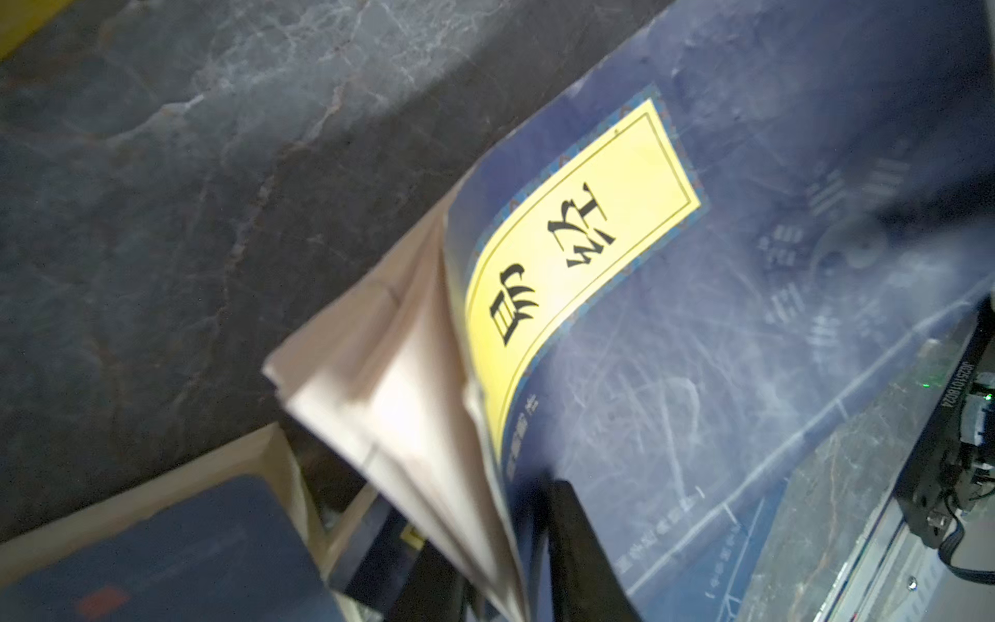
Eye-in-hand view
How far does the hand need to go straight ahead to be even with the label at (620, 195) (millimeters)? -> Approximately 34 millimeters.
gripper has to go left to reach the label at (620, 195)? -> No.
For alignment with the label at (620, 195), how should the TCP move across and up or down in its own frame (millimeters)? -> Right 32 millimeters and up 71 millimeters.
